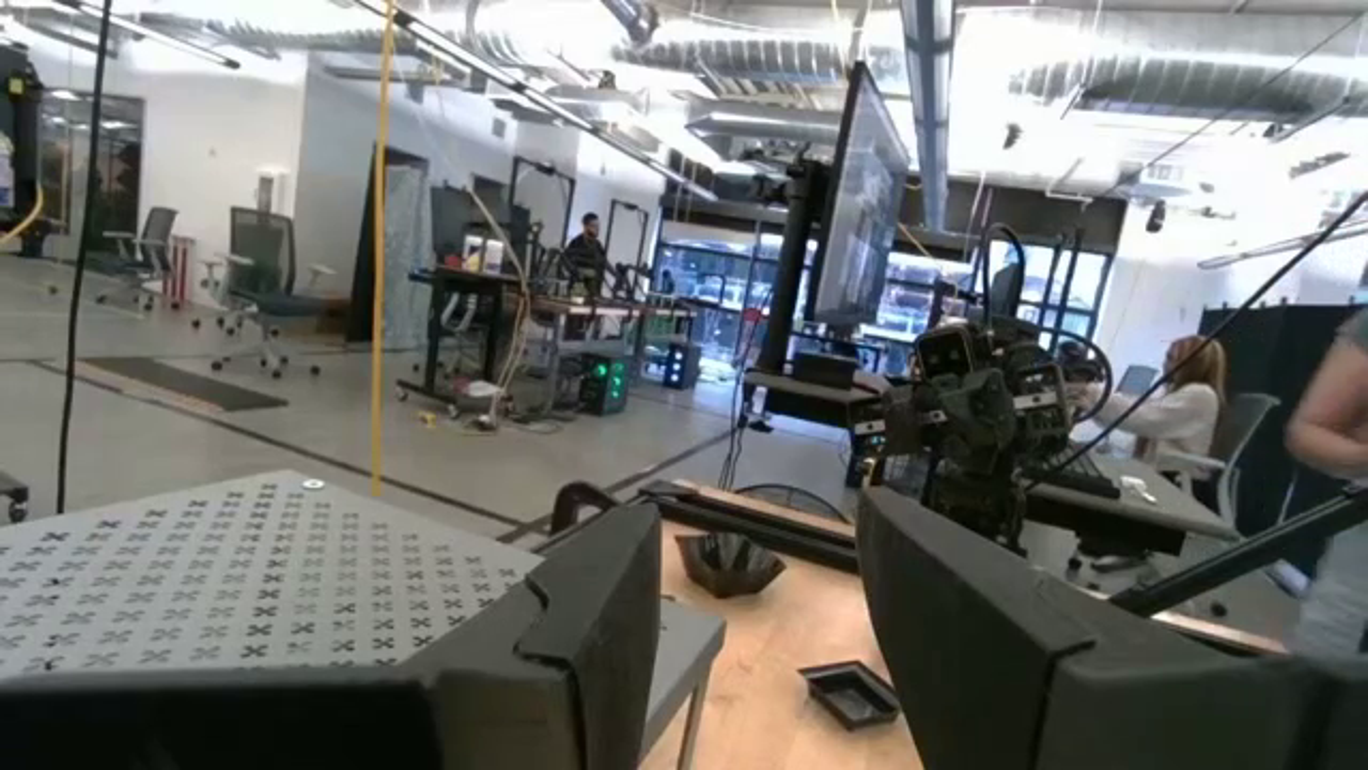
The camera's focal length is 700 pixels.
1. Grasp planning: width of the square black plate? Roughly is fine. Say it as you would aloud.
Fifty-eight millimetres
